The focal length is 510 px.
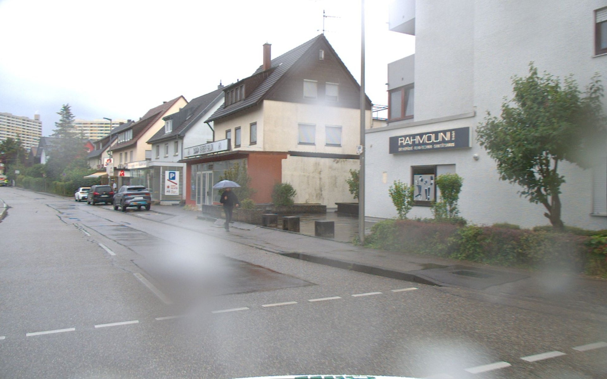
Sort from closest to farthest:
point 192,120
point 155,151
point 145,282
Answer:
1. point 145,282
2. point 192,120
3. point 155,151

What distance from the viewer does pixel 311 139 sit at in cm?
3172

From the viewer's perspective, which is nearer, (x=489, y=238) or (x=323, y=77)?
(x=489, y=238)

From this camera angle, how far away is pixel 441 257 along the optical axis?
10.6 m

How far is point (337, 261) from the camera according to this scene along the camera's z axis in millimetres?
10205

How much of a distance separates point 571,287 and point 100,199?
145ft

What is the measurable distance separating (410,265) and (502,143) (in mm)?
4065

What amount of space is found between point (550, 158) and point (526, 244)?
3.01 m

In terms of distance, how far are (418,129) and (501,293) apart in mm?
11310

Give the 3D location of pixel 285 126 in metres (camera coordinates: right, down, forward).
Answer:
(-1.11, -3.63, 30.83)

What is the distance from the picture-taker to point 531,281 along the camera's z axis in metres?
7.99

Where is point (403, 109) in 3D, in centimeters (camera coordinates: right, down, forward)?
(459, -349, 2336)

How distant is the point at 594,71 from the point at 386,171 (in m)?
8.62

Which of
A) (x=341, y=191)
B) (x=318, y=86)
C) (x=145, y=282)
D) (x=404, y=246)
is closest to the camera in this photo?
(x=145, y=282)

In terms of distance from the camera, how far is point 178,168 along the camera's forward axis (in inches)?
1780

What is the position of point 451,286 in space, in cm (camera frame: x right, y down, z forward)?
(229, 143, 787)

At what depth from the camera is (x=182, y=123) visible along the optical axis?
48.7 meters

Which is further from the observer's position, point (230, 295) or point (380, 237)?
point (380, 237)

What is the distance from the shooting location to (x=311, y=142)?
104 feet

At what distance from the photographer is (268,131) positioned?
3039cm

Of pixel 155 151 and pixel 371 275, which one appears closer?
pixel 371 275

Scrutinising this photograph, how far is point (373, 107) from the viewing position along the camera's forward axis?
3381 centimetres

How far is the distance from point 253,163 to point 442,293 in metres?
20.1
